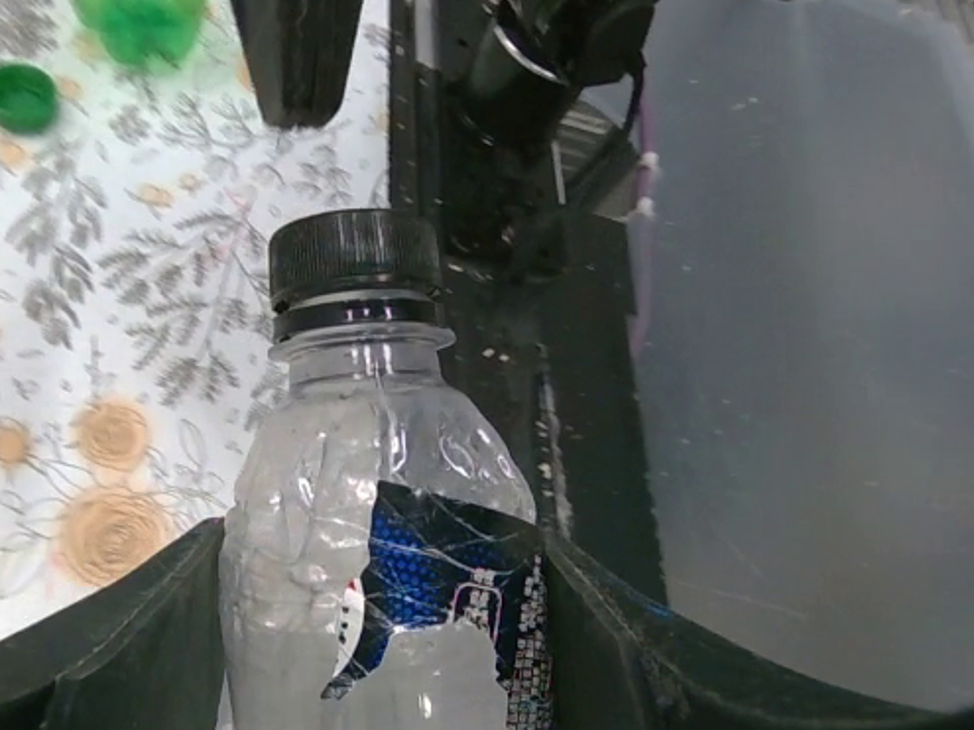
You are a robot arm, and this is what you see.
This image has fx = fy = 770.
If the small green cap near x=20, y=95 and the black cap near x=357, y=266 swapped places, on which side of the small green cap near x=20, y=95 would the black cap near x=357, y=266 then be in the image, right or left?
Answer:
left
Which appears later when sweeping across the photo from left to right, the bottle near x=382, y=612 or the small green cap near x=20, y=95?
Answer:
the bottle
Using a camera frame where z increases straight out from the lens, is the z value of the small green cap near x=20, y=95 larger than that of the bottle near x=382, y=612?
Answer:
yes
